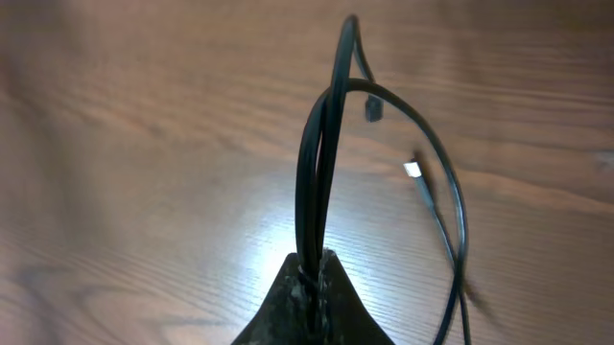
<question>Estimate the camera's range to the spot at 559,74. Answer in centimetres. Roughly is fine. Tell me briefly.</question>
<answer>Close to 23 cm.</answer>
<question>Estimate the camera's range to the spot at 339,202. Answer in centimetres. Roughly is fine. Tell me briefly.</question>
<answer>Close to 28 cm.</answer>
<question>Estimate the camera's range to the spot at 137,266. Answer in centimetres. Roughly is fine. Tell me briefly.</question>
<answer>Close to 35 cm.</answer>
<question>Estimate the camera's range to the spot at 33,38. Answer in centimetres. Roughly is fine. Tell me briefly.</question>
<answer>Close to 35 cm.</answer>
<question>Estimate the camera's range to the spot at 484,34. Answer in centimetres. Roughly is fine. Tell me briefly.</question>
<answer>Close to 24 cm.</answer>
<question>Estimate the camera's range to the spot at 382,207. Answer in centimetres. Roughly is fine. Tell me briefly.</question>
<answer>Close to 27 cm.</answer>
